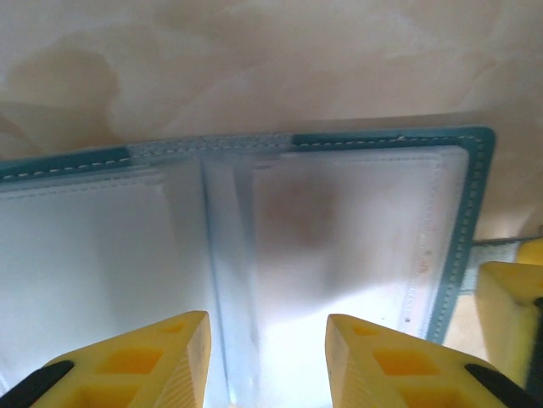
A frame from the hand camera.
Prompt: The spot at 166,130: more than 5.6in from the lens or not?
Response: no

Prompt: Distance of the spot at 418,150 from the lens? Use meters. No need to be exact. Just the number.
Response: 0.09

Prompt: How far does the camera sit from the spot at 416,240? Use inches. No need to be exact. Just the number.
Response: 4

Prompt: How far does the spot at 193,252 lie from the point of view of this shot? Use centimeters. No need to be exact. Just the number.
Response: 10

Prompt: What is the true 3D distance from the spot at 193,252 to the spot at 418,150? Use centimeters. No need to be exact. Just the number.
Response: 7

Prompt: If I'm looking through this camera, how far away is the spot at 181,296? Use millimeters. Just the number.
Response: 106

